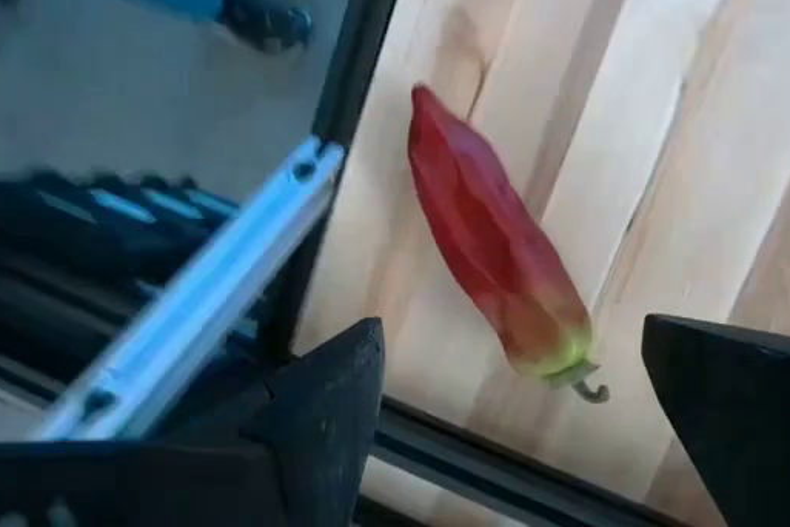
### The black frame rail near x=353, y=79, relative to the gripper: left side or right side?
left

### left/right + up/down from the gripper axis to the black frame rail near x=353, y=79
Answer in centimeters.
left by 7 cm, up by 5 cm

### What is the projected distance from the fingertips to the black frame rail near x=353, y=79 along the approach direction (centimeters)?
~15 cm

